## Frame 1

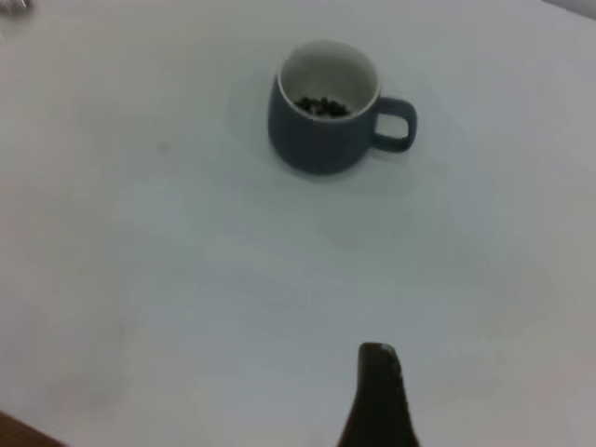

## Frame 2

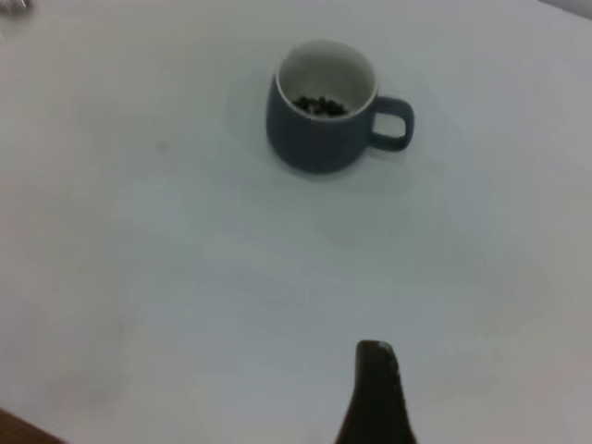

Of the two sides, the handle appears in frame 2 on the right.
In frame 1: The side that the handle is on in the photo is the right.
